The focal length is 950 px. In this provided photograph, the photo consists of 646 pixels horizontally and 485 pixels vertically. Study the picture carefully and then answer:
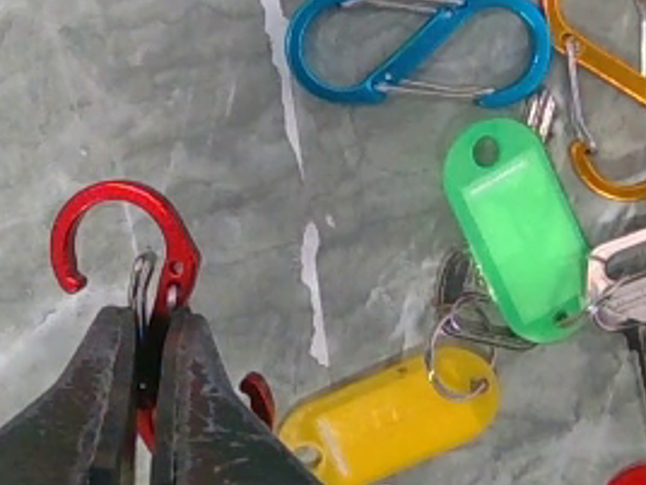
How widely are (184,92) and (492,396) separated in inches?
3.55

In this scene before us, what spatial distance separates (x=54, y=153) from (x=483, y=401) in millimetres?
103

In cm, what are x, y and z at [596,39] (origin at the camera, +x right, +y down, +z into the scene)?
(5.4, -4.1, 19.6)

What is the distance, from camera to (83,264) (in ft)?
0.624

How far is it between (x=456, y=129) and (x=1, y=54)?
0.303 ft

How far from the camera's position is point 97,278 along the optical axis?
191mm

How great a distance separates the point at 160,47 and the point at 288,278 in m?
0.054

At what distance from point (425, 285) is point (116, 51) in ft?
0.260

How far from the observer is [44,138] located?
0.184 m

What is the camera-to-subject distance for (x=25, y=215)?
18.7cm

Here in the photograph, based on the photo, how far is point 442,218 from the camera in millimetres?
199

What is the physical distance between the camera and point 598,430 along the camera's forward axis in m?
0.213

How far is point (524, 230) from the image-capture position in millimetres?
196

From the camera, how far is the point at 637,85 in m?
0.191

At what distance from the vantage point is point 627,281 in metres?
0.202

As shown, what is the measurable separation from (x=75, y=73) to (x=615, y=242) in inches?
4.52

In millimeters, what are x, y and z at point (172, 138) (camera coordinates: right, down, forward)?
(-30, -21, 188)

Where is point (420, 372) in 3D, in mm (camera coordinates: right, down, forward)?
(20, 27, 202)
